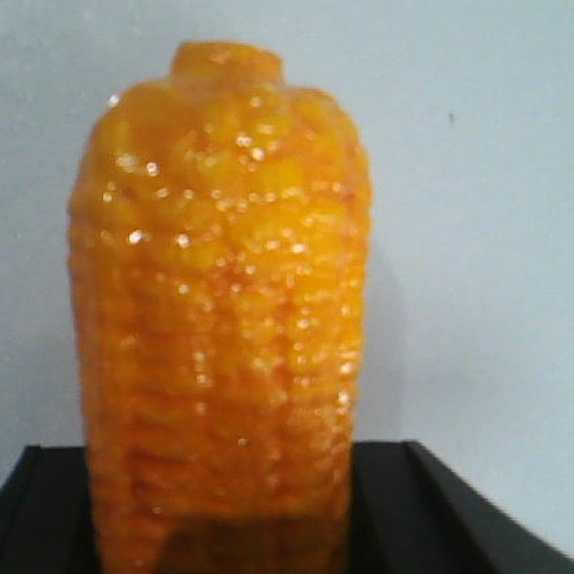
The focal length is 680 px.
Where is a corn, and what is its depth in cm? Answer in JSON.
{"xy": [220, 201], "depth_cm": 7.8}
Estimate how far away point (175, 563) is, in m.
0.09
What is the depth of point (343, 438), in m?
0.09
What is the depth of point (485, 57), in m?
0.13
